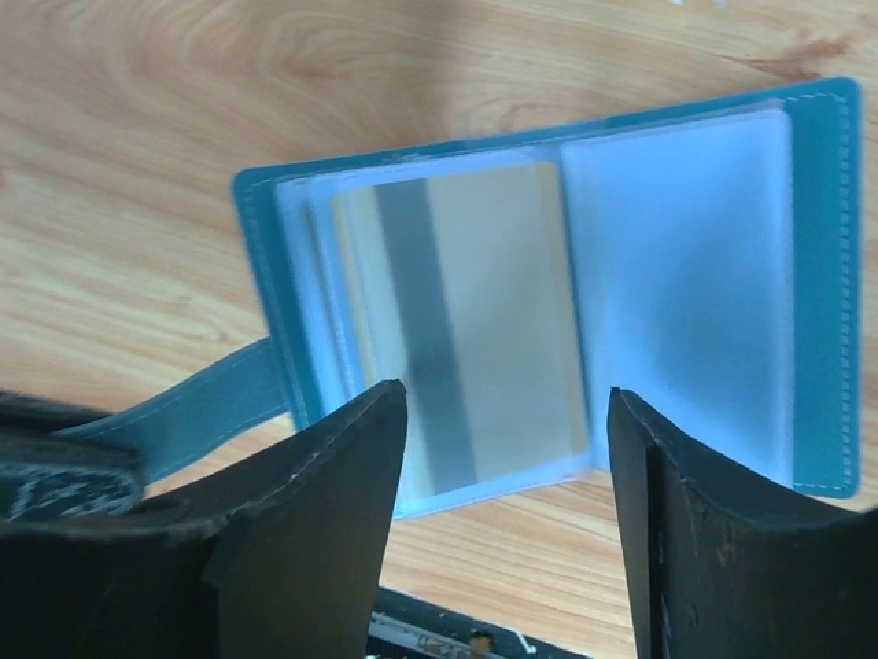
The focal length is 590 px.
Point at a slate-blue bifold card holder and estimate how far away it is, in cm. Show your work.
Position in the image: (523, 271)
Edge pixels: (272, 375), (859, 284)
Size in pixels = sqrt((859 - 272)^2 + (375 - 284)^2) = 594 px
Physical size: about 15.2 cm
Distance = focal length * physical size / size in pixels = 590 * 15.2 / 594 = 15.1 cm
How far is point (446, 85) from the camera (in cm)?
16.4
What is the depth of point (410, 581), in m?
0.216
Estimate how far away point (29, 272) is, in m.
0.208
